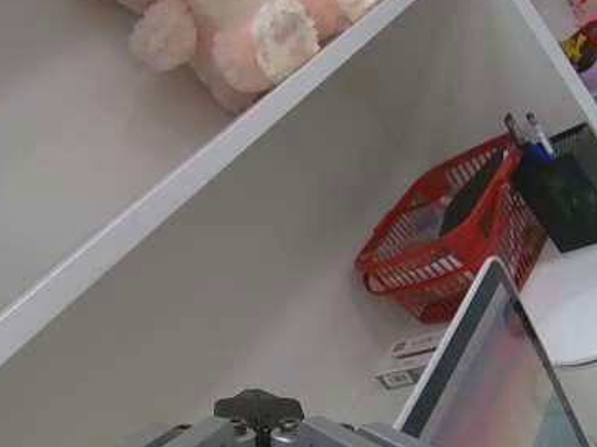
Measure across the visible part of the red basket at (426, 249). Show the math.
Real size ≈ 20.4 cm
Endpoints: (363, 279), (526, 203)
Apparent size = √((526 − 363)² + (279 − 203)²) = 180 px
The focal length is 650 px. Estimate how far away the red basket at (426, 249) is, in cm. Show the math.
Distance from the camera = focal length × real size / apparent size = 650 × 20.4 / 180 = 73.7 cm
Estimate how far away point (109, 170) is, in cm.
65.8
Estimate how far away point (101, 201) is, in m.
0.643
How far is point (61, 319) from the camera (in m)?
0.586
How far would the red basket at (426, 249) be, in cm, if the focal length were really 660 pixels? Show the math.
Distance from the camera = focal length × real size / apparent size = 660 × 20.4 / 180 = 74.8 cm
